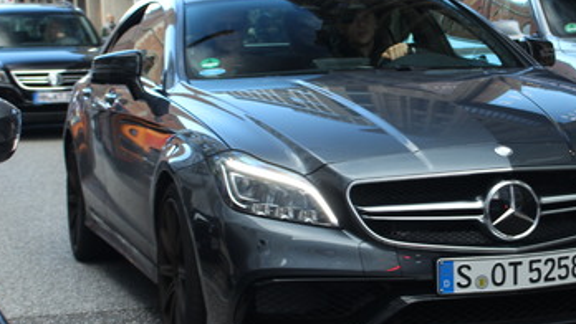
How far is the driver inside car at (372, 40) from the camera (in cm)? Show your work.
Edges: (345, 35), (407, 35)
Actual size ≈ 27.5 cm
Size in the image = 407 - 345 = 62 px
Focal length ≈ 1380 px
Depth = focal length · actual size / size in the image = 1380 · 27.5 / 62 = 612.1 cm
